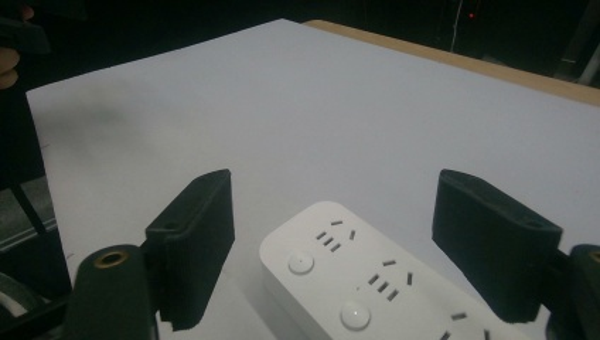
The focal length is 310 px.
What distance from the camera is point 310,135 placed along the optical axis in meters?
0.338

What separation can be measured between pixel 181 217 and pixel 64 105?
487mm

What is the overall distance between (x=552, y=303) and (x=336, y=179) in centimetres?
21.9

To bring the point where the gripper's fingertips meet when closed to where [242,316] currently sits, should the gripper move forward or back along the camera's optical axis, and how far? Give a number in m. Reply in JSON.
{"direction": "forward", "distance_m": 0.078}

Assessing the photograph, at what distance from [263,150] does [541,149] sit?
27.3 centimetres

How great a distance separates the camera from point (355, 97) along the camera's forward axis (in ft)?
1.319

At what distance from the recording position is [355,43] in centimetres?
56.3

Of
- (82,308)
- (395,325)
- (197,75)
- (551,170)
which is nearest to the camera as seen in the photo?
(82,308)

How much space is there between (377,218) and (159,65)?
47.2 centimetres

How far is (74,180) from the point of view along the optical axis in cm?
30.1

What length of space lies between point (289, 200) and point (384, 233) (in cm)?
8.2

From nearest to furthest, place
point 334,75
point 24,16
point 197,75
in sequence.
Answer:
point 24,16 → point 334,75 → point 197,75

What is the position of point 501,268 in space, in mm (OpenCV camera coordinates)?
(47, 23, 72)

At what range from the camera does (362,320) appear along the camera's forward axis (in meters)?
0.151

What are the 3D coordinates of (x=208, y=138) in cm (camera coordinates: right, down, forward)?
(-10.2, -3.6, 34.7)

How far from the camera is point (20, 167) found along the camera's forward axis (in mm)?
1032

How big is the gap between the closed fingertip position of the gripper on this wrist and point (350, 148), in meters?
0.211

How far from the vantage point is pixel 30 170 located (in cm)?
105.4

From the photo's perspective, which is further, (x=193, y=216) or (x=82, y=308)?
(x=193, y=216)

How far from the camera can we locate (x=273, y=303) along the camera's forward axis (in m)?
0.195

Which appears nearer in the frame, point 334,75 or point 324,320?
point 324,320

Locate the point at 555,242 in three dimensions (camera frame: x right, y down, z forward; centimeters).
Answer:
(5.4, 1.6, 6.5)

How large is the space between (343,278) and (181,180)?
7.43 inches

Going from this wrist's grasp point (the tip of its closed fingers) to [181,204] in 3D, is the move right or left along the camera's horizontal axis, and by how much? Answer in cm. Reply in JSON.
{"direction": "left", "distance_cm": 3.8}

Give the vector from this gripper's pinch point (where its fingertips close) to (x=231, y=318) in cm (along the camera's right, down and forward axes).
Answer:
(-5.1, 8.5, 7.7)

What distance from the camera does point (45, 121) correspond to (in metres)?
0.400

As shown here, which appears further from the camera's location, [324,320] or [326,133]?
[326,133]
